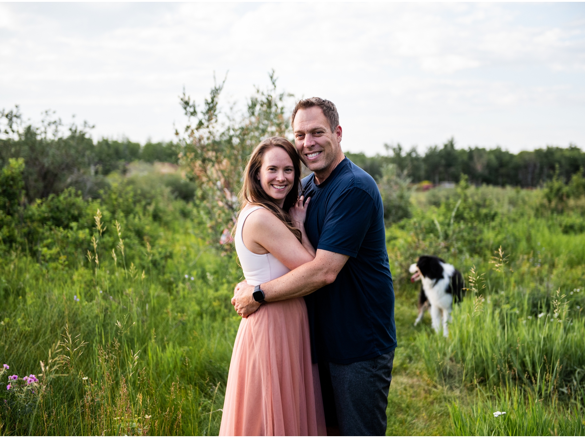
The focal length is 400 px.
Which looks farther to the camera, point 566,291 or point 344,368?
point 566,291

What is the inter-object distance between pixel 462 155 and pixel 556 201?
1885 cm

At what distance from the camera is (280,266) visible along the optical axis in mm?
2461

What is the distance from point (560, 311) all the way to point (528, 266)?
123 inches

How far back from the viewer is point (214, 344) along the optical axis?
4.09 metres

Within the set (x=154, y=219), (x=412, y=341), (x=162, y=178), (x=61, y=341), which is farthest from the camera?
(x=162, y=178)

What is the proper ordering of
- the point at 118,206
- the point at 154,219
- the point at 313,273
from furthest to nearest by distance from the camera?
1. the point at 154,219
2. the point at 118,206
3. the point at 313,273

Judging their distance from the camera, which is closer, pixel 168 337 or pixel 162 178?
pixel 168 337

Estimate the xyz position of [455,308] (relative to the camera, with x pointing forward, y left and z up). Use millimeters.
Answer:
(5000, -2053, -1129)

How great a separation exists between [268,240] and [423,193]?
56.7ft

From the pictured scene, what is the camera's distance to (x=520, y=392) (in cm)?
364

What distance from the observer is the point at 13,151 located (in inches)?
353

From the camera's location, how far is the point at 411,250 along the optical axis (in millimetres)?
7151

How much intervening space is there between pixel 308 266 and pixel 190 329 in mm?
2672

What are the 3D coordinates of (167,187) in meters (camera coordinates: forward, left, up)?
(16.35, 5.07, 1.30)

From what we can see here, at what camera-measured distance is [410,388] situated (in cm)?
403

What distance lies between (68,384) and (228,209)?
329 centimetres

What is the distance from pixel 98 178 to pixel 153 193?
88.5 inches

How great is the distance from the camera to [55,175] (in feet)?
31.3

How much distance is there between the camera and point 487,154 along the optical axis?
30.1m

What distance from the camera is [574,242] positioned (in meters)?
8.33

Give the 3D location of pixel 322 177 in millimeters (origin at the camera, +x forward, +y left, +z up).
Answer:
(2723, -207, 281)

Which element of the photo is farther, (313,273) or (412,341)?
(412,341)
